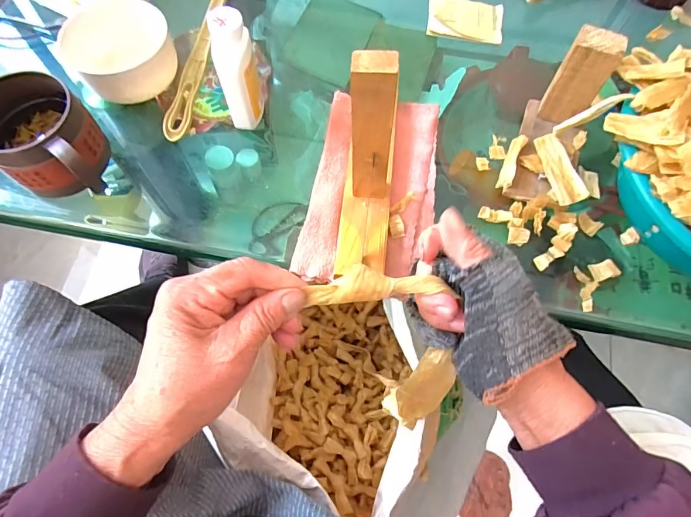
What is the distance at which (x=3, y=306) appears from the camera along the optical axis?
1.324ft

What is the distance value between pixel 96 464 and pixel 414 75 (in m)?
0.829

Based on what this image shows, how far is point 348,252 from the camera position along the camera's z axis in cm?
39.3

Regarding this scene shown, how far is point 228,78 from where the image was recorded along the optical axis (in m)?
0.397

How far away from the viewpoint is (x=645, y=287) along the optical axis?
729 millimetres

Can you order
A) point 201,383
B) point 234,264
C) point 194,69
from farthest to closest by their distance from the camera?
point 194,69
point 234,264
point 201,383

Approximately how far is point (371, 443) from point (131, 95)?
1.862ft

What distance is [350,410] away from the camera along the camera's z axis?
2.233 ft

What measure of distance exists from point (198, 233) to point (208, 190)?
0.081 m

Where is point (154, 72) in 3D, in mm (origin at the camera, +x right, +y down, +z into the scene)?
(-211, -205, 470)

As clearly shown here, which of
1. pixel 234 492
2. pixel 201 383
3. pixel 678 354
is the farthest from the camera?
pixel 678 354

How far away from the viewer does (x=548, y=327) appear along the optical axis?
0.248 meters

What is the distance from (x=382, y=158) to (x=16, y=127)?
0.370 m

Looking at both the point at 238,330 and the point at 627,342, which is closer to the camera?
the point at 238,330

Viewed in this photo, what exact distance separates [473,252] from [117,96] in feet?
1.372

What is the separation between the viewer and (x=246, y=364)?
233mm

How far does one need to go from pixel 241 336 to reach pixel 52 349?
0.252 meters

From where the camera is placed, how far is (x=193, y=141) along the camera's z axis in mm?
702

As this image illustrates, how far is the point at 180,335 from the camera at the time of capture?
22.3cm

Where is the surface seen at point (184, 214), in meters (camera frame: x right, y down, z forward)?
(-0.285, -0.078, 0.751)

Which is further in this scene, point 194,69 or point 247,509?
point 194,69

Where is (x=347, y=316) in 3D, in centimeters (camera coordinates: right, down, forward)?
(0.4, 10.2, 74.5)

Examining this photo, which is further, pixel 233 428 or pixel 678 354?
pixel 678 354
